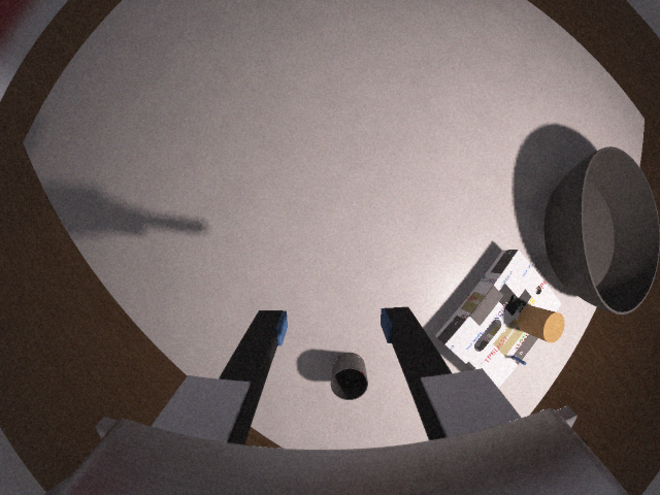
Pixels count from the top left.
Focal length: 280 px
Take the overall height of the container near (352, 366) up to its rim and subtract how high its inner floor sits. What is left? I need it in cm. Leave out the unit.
4.6
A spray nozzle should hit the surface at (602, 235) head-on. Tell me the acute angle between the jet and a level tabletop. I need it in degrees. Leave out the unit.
90
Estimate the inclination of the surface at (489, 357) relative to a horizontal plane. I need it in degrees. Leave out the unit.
0
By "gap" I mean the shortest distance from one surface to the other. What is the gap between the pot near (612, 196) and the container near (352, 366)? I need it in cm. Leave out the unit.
27.8
